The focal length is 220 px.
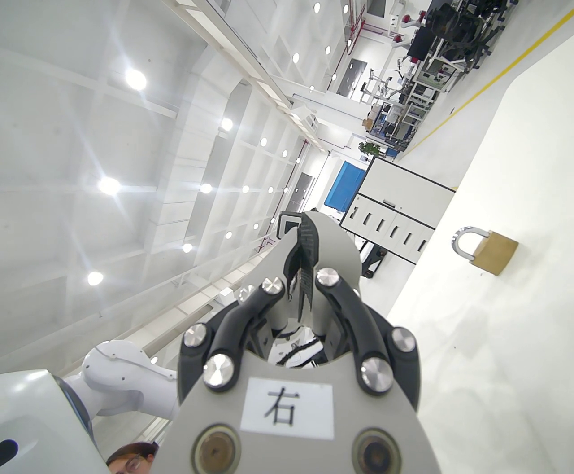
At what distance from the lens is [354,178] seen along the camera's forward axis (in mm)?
1986

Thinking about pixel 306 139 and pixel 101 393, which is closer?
pixel 101 393

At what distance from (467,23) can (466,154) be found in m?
2.602

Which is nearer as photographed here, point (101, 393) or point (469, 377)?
point (469, 377)

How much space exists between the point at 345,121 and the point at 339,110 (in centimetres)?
31.8

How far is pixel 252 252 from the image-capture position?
7.323 meters

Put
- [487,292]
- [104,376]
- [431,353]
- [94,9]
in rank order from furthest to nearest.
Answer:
[94,9] → [104,376] → [431,353] → [487,292]

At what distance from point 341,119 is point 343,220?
14.936 ft

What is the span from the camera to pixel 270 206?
717.1 cm

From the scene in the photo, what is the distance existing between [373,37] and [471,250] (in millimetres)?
7931

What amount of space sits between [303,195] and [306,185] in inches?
12.78

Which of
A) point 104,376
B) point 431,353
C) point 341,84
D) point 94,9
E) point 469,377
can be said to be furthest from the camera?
point 341,84

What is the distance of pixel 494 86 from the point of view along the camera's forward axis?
7.308 feet

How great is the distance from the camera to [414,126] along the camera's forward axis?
5.410 meters

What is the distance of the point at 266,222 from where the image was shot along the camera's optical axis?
7.262 meters

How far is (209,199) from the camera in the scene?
500.8 centimetres

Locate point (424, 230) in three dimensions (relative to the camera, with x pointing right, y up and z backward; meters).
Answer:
(1.140, -0.053, -1.784)

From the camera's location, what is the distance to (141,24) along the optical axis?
2.595 meters

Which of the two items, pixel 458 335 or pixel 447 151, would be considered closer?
pixel 458 335

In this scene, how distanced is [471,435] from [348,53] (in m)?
7.987

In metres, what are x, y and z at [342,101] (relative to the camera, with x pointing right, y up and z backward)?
(1.357, 3.080, -5.340)

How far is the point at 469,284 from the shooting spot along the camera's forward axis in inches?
10.70

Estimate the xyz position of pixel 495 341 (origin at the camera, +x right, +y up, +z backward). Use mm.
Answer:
(202, -115, -194)
